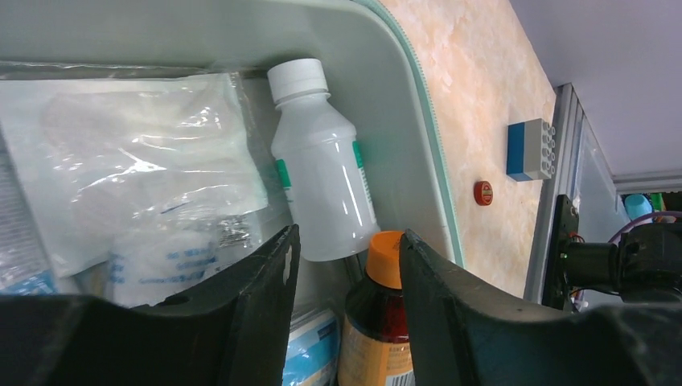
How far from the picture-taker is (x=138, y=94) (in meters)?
0.137

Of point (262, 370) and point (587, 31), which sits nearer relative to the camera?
point (262, 370)

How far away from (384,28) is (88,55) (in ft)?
0.378

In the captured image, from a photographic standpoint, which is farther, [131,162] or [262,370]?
[131,162]

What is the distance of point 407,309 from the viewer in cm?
12.5

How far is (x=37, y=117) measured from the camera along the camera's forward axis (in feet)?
0.374

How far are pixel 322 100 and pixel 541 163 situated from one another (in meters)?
0.309

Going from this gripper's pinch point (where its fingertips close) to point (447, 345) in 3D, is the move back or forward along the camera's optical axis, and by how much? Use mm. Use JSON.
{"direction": "back", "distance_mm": 74}

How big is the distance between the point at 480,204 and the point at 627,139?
0.505m

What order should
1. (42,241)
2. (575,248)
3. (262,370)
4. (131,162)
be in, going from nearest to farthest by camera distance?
(262,370)
(42,241)
(131,162)
(575,248)

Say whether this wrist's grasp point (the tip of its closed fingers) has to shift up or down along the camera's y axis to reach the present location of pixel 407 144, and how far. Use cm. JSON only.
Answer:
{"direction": "up", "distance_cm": 4.4}

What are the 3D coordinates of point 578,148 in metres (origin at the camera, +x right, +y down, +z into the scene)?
(0.399, -0.077, 0.592)

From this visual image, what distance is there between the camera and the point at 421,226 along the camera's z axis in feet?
0.593

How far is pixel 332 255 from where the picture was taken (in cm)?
17.6

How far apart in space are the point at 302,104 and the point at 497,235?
11.66 inches

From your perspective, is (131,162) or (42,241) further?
(131,162)

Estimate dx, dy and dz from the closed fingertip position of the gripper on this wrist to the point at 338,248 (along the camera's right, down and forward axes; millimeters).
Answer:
(-4, 9, 25)

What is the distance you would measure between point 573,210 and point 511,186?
0.191 meters

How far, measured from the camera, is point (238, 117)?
17.0cm

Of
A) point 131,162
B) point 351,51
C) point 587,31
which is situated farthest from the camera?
point 587,31

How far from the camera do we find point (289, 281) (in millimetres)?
124

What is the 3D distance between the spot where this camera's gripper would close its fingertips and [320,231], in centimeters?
2.7

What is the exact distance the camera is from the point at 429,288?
93mm

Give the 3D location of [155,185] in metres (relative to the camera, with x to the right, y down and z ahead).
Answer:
(-0.076, -0.003, 0.138)

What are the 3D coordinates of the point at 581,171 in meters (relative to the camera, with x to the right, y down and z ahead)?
(0.401, -0.036, 0.589)

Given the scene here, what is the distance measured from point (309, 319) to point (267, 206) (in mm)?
71

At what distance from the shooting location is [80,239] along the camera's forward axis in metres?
0.117
